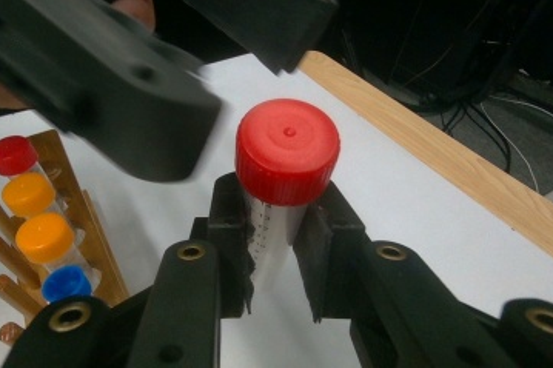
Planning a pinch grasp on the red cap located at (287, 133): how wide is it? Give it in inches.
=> Looks like 0.6 inches.
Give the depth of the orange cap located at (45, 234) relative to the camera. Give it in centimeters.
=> Estimated at 14.4 centimeters.
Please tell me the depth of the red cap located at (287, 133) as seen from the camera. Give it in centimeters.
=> The red cap located at (287, 133) sits about 5.6 centimeters away.
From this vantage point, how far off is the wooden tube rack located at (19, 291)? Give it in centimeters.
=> Around 19.2 centimeters.
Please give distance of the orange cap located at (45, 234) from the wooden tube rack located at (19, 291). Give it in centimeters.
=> Straight line: 7.6 centimeters.
